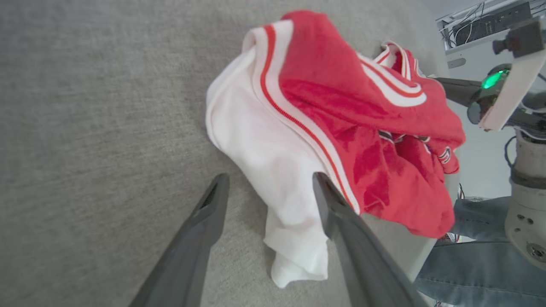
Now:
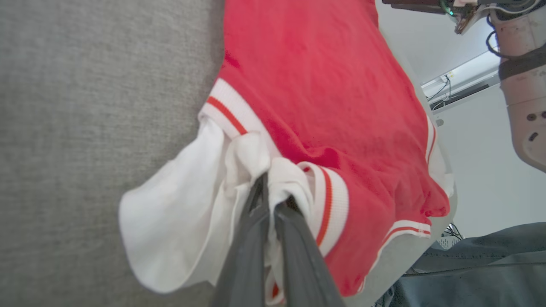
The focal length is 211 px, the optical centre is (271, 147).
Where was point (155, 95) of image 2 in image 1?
out of view
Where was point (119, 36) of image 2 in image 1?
out of view
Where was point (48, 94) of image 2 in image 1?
out of view
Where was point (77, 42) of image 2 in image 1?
out of view
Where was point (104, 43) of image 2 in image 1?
out of view
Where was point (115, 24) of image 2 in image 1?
out of view
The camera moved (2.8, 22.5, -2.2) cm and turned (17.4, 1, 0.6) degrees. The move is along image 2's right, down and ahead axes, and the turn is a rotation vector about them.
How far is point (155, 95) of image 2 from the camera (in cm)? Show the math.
Match in image 1: out of view, so can't triangulate
Depth by eye ≈ 8.9 cm
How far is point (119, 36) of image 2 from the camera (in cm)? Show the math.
Match in image 1: out of view, so can't triangulate
Depth by eye ≈ 8.6 cm
